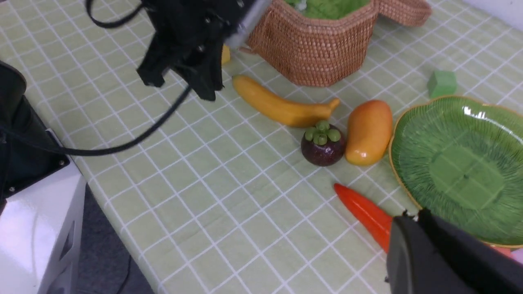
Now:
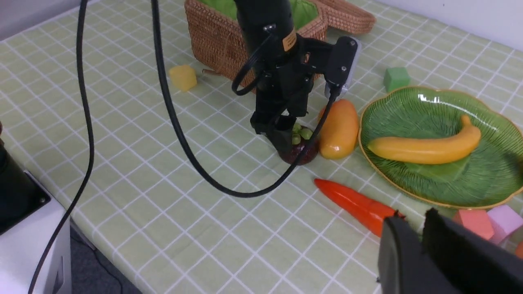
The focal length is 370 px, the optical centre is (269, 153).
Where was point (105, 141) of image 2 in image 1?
[130, 110]
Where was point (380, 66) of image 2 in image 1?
[427, 66]
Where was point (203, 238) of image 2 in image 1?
[211, 228]
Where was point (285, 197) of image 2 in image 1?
[301, 198]
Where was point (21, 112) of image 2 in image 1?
[52, 66]
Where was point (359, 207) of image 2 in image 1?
[375, 224]
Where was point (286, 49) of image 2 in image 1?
moved
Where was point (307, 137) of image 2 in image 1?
[334, 139]
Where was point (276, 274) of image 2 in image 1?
[278, 279]
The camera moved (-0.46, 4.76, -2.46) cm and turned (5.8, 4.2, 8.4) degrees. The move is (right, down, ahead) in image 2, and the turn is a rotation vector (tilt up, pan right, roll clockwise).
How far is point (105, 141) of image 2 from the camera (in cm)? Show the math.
Same point in image 1: (130, 110)
Lens distortion: small
Corrected for the turn = (130, 110) rotated by (-5.8, -4.2, -8.4) degrees = (97, 170)
Disparity in y = 170 - 141 = 29 px
Pixels from centre = 170 - 153 = 17 px
Depth = (focal length * move down - pixels from centre * move ahead) / disparity = (370 * 4.76 - 17 * (-2.46)) / 29 = (1761.2 - (-41.82)) / 29 = 1803.02 / 29 = 62.2 cm
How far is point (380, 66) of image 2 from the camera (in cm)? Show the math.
Same point in image 1: (427, 66)
Lens distortion: small
Corrected for the turn = (427, 66) rotated by (-5.8, -4.2, -8.4) degrees = (382, 87)
Disparity in y = 87 - 66 = 21 px
Pixels from centre = 87 - 153 = -66 px
Depth = (focal length * move down - pixels from centre * move ahead) / disparity = (370 * 4.76 - (-66) * (-2.46)) / 21 = (1761.2 - 162.36) / 21 = 1598.84 / 21 = 76.1 cm
